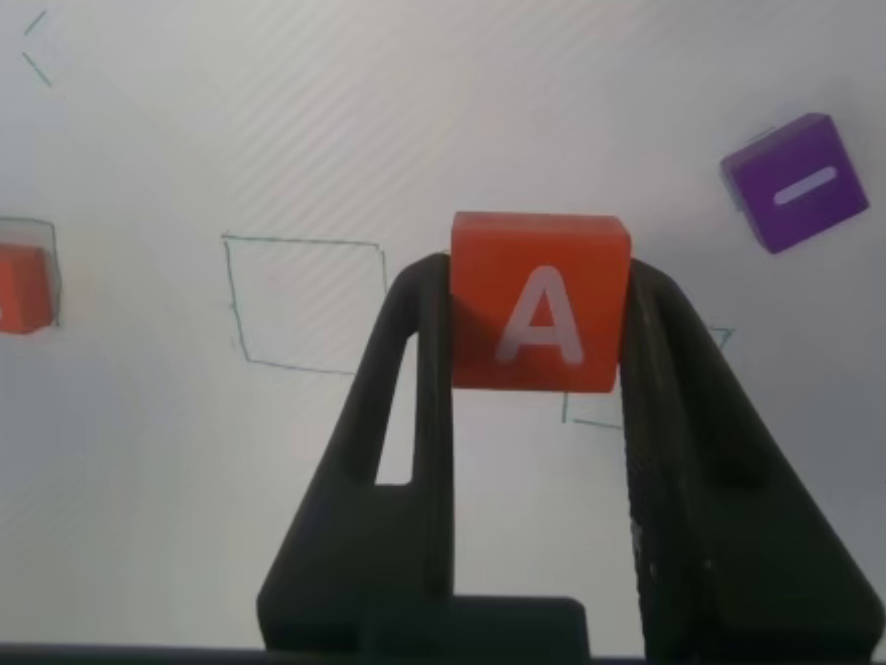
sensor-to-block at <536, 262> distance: 11.0 centimeters.
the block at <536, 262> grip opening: 2.9 centimeters.
